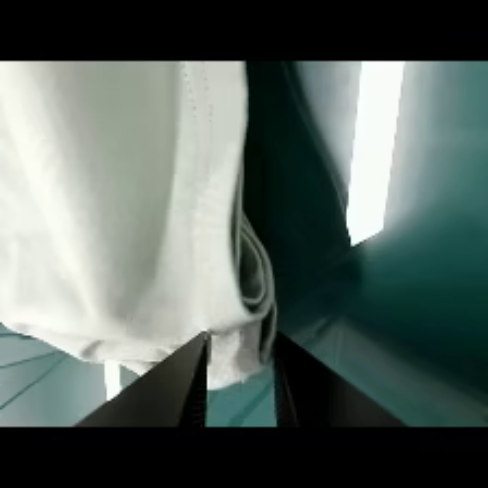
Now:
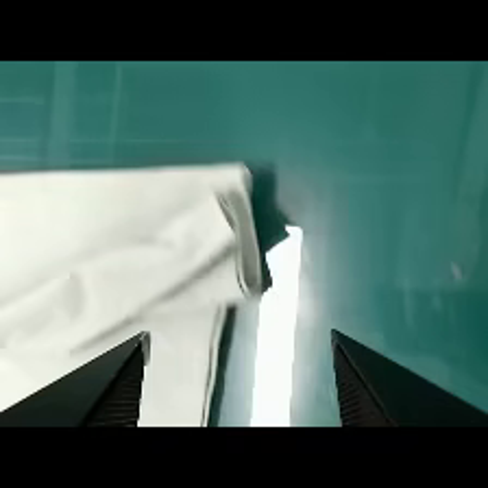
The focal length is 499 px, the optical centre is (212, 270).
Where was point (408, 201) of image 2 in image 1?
out of view
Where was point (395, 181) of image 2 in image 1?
out of view
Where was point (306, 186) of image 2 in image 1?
out of view
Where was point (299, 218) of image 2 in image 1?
out of view
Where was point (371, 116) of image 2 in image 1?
out of view
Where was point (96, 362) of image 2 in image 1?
on the gripper
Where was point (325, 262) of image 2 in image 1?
out of view
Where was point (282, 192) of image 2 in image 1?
out of view
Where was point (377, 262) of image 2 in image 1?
out of view
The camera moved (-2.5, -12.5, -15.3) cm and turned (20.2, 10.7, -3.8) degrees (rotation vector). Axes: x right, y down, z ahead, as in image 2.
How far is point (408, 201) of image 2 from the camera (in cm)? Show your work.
Match in image 1: out of view, so can't triangulate
Estimated depth: about 28.5 cm
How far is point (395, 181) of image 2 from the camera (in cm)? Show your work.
Match in image 1: out of view, so can't triangulate
Estimated depth: about 28.9 cm
